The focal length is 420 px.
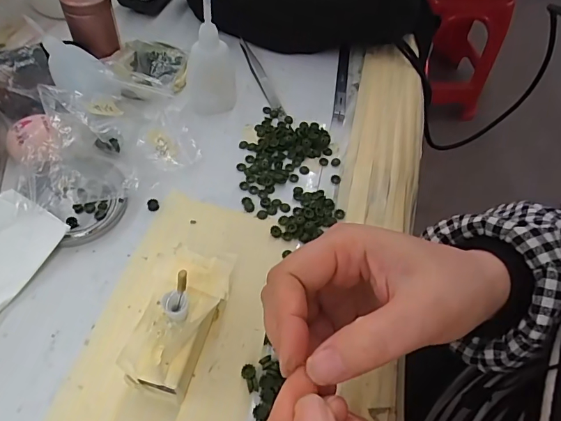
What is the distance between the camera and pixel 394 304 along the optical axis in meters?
0.183

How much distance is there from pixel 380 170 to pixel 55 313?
268 mm

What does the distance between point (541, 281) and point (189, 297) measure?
0.197m

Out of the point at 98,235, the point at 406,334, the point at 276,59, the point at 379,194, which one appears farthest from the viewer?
the point at 276,59

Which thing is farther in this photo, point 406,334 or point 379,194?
point 379,194

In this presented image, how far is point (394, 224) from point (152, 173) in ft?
0.657

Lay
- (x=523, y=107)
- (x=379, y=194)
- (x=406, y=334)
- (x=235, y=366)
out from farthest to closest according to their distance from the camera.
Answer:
(x=523, y=107) → (x=379, y=194) → (x=235, y=366) → (x=406, y=334)

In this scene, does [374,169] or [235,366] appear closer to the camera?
[235,366]

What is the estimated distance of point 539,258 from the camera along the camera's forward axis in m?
0.236

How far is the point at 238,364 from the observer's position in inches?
10.38

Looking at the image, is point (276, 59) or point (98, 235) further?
point (276, 59)

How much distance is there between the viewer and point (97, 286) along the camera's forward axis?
0.932ft

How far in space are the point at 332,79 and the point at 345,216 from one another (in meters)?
0.177

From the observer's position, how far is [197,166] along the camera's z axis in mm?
341

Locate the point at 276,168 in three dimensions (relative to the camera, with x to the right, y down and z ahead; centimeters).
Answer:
(-0.4, -3.6, 35.4)

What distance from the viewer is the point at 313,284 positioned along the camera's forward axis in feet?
0.645

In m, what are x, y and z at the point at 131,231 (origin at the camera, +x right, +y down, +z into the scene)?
(-0.111, 0.016, 0.308)

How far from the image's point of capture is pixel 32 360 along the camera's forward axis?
0.255 m

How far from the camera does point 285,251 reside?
12.22 inches

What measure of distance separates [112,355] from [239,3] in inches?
12.95

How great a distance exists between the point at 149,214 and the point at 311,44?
0.258m

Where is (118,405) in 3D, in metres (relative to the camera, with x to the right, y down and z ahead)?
(-0.094, 0.113, 0.245)

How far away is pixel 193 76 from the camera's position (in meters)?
0.369
